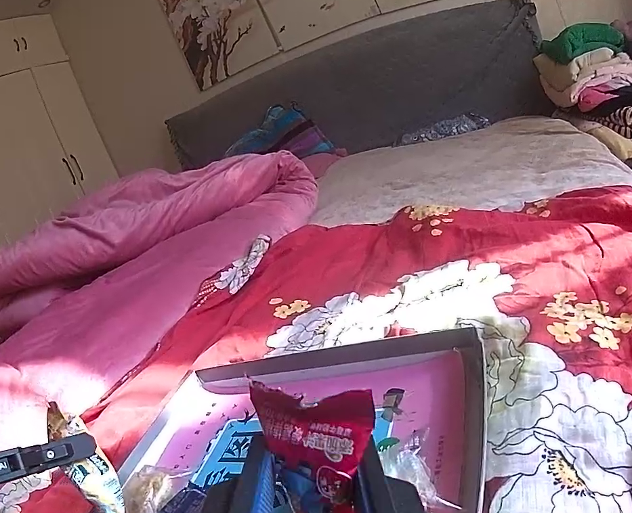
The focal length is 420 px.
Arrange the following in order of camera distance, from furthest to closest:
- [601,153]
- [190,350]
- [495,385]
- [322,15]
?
[322,15]
[601,153]
[190,350]
[495,385]

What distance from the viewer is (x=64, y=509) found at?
318mm

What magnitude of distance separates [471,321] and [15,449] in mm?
385

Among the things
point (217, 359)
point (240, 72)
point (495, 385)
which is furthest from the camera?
point (240, 72)

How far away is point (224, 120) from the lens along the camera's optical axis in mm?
2332

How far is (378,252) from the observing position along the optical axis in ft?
2.115

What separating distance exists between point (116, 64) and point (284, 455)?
3.211 meters

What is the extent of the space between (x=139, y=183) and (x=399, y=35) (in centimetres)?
151.1

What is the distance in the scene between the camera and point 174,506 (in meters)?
0.255

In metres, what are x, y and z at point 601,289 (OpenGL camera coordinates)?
(0.288, -0.019, -0.349)

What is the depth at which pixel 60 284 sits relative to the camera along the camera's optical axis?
835 millimetres

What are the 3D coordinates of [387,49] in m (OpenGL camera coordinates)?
(0.348, 1.053, -1.883)

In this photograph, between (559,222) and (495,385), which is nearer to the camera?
(495,385)

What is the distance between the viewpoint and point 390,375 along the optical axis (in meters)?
0.341

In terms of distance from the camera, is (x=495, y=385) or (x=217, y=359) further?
(x=217, y=359)

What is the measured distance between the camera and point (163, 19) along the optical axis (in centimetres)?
234.3

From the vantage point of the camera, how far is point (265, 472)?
0.304 feet

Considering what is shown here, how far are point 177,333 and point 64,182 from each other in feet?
8.200

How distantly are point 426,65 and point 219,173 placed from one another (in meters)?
1.337

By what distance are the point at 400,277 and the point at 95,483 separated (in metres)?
0.422

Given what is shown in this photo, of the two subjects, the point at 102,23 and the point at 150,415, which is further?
the point at 102,23

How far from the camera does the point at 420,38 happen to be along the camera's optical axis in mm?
1807

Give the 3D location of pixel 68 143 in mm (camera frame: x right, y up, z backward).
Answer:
(-1743, 897, -2547)
